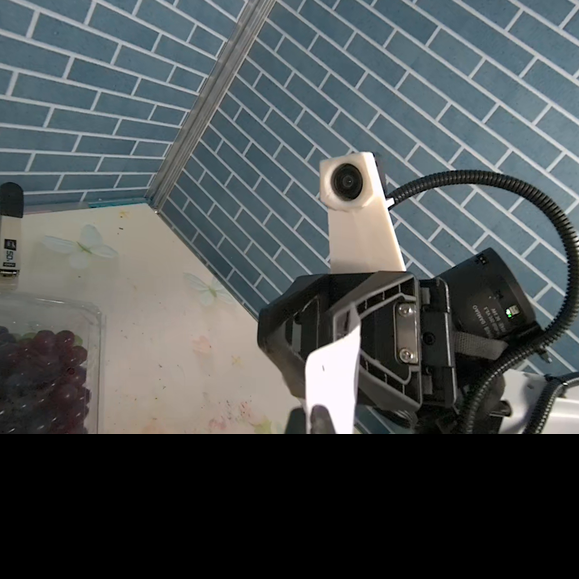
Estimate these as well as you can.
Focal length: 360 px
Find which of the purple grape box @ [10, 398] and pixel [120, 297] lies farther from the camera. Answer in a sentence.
Seen from the camera, of the purple grape box @ [10, 398] and pixel [120, 297] the further one is pixel [120, 297].

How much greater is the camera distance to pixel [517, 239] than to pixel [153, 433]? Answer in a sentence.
The camera's distance to pixel [517, 239] is greater than its distance to pixel [153, 433] by 13.3 centimetres.

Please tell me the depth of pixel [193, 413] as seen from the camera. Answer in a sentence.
From where the picture was taken, pixel [193, 413] is about 52.0 centimetres away.

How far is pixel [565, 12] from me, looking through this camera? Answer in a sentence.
Pixel [565, 12] has a depth from the camera of 54.4 centimetres.

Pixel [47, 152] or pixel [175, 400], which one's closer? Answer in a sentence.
Depth-wise, of pixel [175, 400] and pixel [47, 152], the nearer is pixel [175, 400].

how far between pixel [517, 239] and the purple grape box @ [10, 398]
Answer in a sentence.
The estimated distance from the purple grape box @ [10, 398] to pixel [517, 239] is 70.2 centimetres.

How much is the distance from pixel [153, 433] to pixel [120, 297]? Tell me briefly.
Straight-line distance, pixel [153, 433] to pixel [120, 297]: 20.6 centimetres.

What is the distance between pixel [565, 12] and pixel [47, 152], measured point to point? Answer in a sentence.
The distance separating pixel [565, 12] and pixel [47, 152] is roughly 86.0 centimetres.

